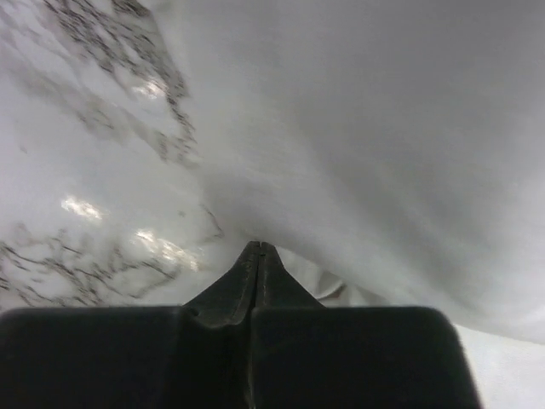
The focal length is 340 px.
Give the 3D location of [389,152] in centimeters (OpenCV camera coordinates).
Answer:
(5.2, -2.4, 15.2)

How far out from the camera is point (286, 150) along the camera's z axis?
14.9cm

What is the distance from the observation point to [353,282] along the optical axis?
0.521ft

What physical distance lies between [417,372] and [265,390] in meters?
0.01

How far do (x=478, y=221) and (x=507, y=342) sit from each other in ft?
0.21

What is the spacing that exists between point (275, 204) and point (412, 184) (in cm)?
6.4

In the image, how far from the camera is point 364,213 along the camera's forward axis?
15.4 centimetres

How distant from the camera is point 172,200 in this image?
0.15 metres

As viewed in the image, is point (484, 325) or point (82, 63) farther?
point (484, 325)

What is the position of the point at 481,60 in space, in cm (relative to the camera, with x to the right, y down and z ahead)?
(9.4, -6.7, 15.0)

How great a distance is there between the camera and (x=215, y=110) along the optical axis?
5.75 inches

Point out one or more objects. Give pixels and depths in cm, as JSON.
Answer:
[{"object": "cloth", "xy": [383, 128], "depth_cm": 15.0}]

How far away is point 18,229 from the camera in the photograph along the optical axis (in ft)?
0.48

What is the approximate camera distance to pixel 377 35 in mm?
146

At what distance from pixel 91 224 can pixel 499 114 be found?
194 millimetres

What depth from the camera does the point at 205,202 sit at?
15.1 centimetres
